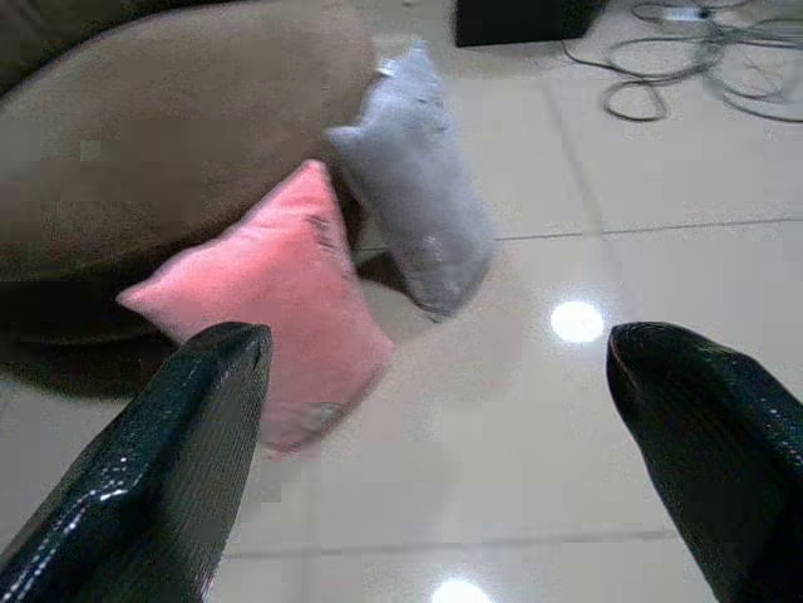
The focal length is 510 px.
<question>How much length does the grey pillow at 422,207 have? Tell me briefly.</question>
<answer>Roughly 16 in at its longest.</answer>
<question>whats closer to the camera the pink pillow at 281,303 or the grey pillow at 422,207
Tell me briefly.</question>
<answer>The pink pillow, by the look of it.</answer>
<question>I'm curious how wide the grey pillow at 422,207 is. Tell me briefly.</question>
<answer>7 in wide.</answer>
